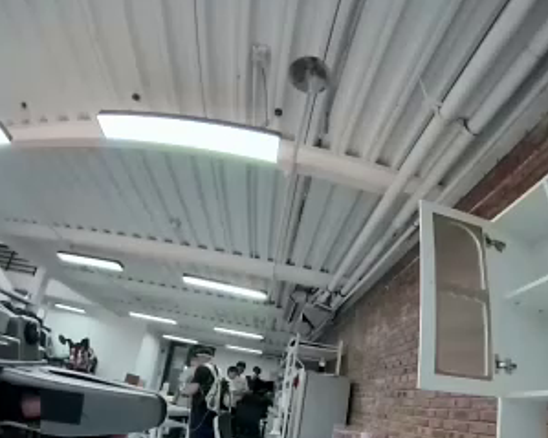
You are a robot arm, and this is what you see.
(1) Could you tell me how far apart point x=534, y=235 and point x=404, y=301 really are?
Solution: 157.1 cm
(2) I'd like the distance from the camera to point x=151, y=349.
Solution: 466.9 cm
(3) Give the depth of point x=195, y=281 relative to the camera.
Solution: 456.3 cm
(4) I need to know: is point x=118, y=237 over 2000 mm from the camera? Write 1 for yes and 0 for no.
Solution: 1
